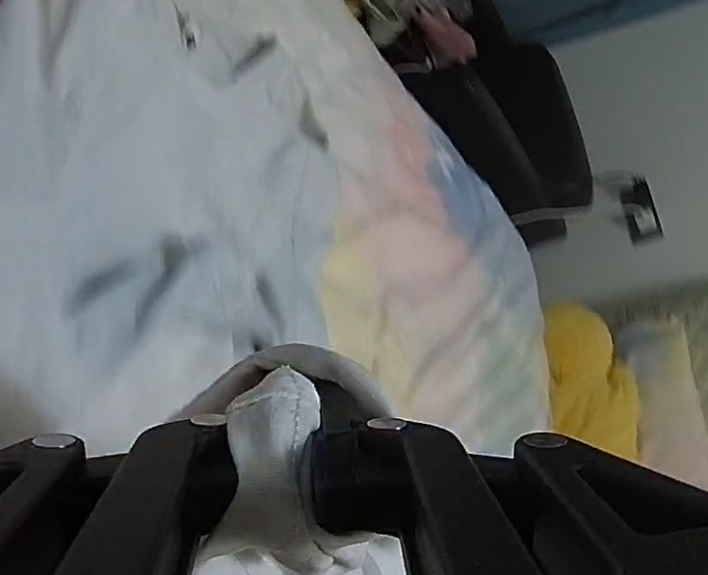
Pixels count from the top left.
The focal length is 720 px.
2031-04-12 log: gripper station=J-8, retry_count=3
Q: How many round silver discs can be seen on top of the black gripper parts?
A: Four
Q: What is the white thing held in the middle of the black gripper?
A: It is a piece of white cloth.
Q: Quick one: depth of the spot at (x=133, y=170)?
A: ~39.9 cm
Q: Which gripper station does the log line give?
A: The log line gives the gripper station as J-8.
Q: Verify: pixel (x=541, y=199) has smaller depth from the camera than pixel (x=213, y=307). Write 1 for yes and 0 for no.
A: 0
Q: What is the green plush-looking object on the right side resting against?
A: The plush-looking object on the right is yellow, not green, and it is next to a pale, cream-coloured item.
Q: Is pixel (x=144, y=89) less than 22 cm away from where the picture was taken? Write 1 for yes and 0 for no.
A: 0
